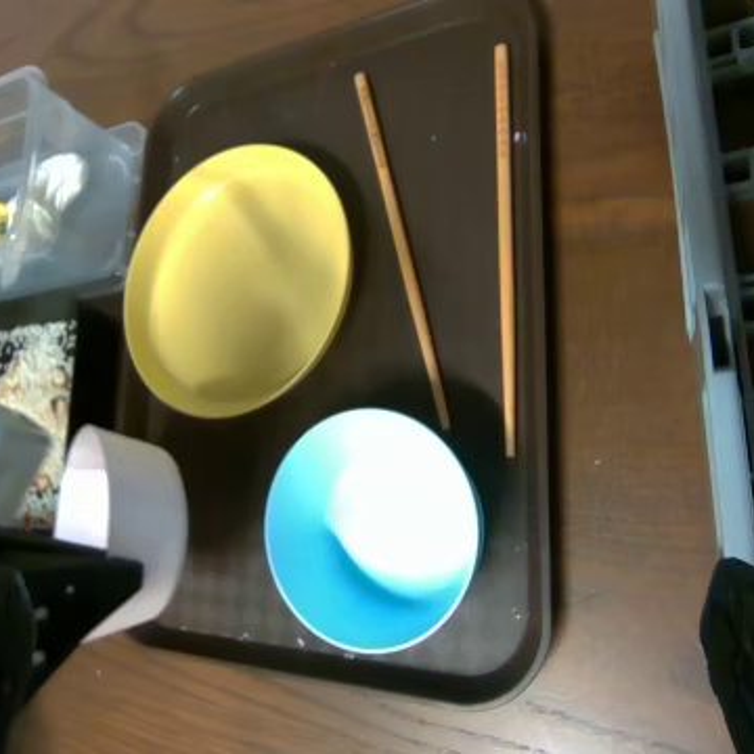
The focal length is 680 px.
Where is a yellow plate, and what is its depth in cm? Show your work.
Position in the image: (241, 258)
Edge pixels: (205, 416), (272, 148)
Size in pixels = √((272 - 205)² + (416 - 148)²) = 276 px
True size ≈ 18.1 cm
Distance from the camera = focal length × true size / size in pixels = 680 × 18.1 / 276 = 44.6 cm
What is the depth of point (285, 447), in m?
0.42
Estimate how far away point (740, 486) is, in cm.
22.6
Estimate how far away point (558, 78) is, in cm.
37.7
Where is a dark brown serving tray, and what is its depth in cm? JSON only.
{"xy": [279, 101], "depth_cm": 47.1}
